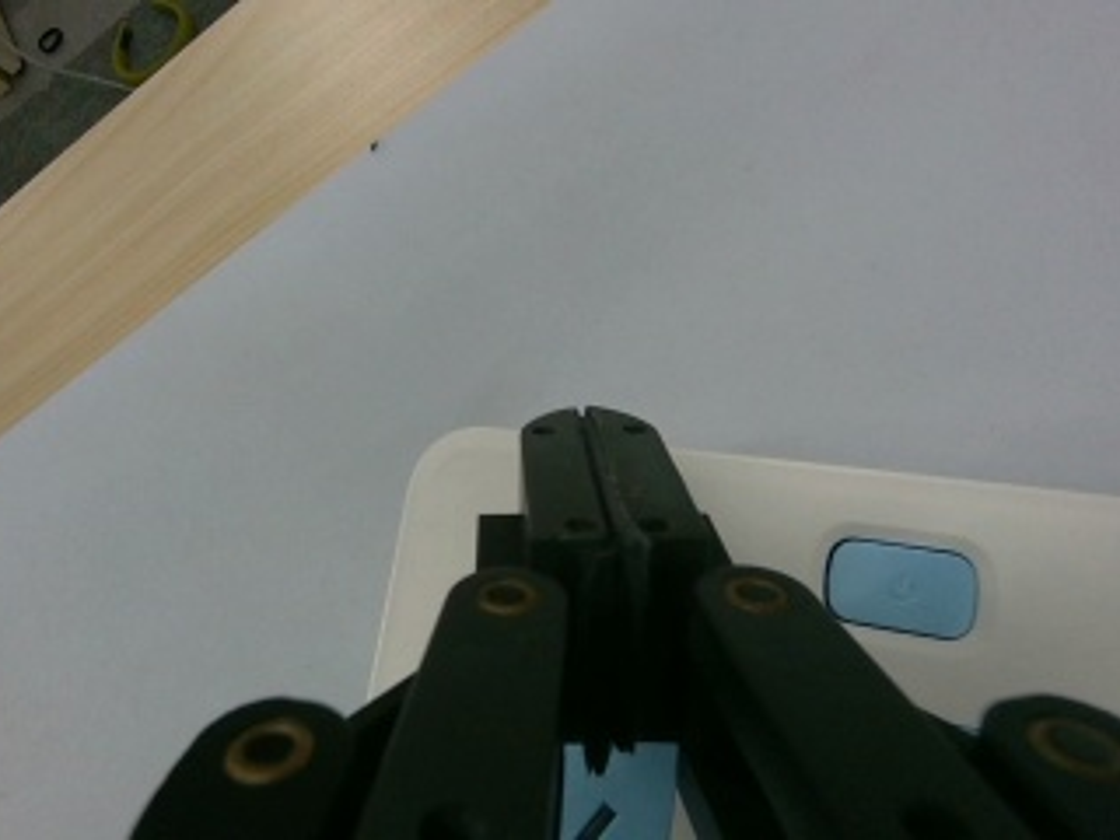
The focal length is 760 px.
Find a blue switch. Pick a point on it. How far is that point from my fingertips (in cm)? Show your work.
Where the fingertips would meet: at (586, 471), depth ≈ 11.4 cm
Blue switch: at (901, 586), depth ≈ 9.9 cm
Forward = object depth - fingertip depth = 9.9 - 11.4 = -1.5 cm
Right of the fingertips ≈ 4.0 cm
Down from the fingertips ≈ 1.4 cm
Total distance = sqrt(forward^2 + right^2 + down^2) = sqrt((-1.5)^2 + 4.0^2 + 1.4^2) = 4.5 cm
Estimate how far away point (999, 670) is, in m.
0.094
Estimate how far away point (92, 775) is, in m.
0.165
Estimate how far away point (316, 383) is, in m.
0.172
